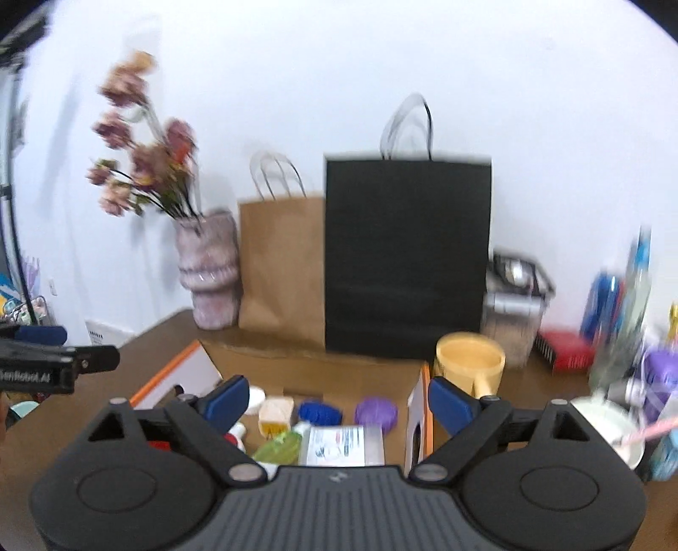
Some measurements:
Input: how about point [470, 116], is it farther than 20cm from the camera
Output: Yes.
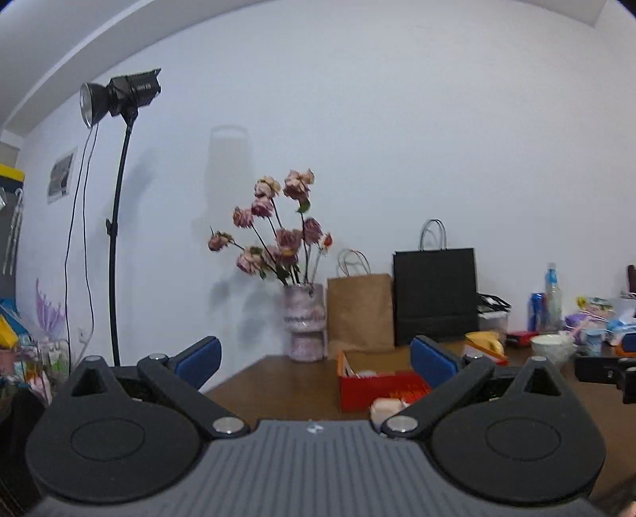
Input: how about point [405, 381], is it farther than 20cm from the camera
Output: Yes.
